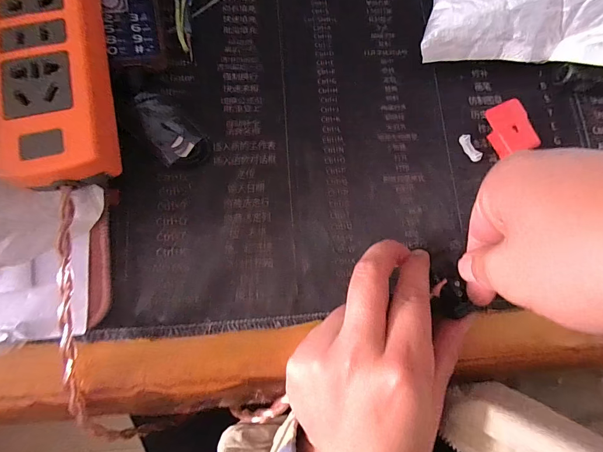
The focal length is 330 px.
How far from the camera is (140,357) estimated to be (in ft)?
0.66

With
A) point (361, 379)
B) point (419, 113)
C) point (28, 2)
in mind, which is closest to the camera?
point (361, 379)

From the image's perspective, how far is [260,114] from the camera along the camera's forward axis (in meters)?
0.24

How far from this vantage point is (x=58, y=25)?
179mm

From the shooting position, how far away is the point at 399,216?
232mm

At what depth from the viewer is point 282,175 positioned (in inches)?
9.03

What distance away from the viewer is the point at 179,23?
23.3cm

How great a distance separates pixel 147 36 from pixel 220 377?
228 millimetres

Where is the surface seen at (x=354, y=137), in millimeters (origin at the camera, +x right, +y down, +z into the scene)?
(38, -64, 240)

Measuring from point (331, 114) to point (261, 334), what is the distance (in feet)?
0.52

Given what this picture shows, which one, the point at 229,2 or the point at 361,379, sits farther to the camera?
the point at 229,2

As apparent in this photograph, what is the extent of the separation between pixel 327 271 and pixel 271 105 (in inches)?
4.88

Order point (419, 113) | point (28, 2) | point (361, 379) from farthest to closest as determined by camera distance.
1. point (419, 113)
2. point (28, 2)
3. point (361, 379)

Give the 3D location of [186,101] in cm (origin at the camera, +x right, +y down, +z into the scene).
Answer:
(-8.0, -8.7, 23.0)

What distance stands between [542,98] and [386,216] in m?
0.16

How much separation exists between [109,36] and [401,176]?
0.704ft

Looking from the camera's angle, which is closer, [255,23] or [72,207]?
[72,207]

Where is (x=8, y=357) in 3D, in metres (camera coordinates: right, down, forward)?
(-0.170, 0.076, 0.192)

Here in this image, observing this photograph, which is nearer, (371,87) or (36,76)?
(36,76)

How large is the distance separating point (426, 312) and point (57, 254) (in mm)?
202

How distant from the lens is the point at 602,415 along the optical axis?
26.5cm

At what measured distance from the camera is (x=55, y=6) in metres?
0.18

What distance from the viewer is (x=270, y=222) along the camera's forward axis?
8.83 inches
